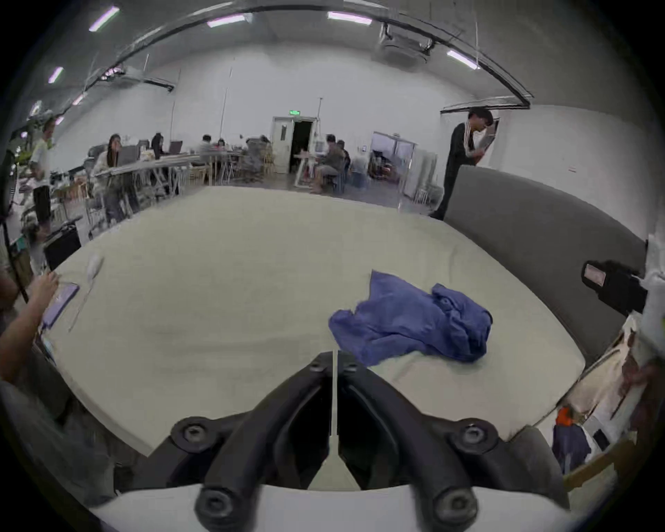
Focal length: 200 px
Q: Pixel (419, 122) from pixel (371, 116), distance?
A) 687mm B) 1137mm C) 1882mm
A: C
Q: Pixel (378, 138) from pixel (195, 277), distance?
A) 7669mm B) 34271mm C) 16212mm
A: A
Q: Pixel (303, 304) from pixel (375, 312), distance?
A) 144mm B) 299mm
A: A
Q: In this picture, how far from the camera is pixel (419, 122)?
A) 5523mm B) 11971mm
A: A
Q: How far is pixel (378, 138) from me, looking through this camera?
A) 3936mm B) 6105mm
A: B
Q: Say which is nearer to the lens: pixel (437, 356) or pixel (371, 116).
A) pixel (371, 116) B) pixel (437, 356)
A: B
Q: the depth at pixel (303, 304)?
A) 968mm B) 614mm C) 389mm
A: C
